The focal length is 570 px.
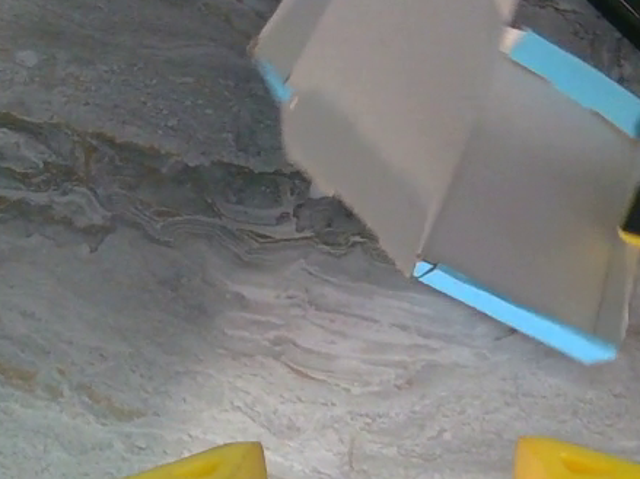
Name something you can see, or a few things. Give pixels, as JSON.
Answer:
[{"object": "paper box", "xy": [489, 153]}]

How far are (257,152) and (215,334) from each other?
111 millimetres

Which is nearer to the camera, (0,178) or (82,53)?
(0,178)

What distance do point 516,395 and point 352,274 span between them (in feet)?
0.42

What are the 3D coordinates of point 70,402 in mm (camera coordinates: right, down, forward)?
(-121, 80, 289)

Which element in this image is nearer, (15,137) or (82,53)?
(15,137)

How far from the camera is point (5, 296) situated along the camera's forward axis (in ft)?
0.97

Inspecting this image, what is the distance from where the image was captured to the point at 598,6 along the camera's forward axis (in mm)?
460

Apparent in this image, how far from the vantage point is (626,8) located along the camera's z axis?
0.44 meters

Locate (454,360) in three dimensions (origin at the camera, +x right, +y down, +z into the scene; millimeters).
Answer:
(82, 74, 342)

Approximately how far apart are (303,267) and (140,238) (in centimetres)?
9.1

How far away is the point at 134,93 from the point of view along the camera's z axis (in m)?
0.34

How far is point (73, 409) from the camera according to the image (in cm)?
28.8

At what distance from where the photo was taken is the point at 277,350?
320mm

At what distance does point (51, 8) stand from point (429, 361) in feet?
0.99

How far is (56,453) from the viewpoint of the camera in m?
0.28

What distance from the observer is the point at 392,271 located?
1.148 feet

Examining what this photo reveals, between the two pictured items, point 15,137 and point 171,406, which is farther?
point 15,137
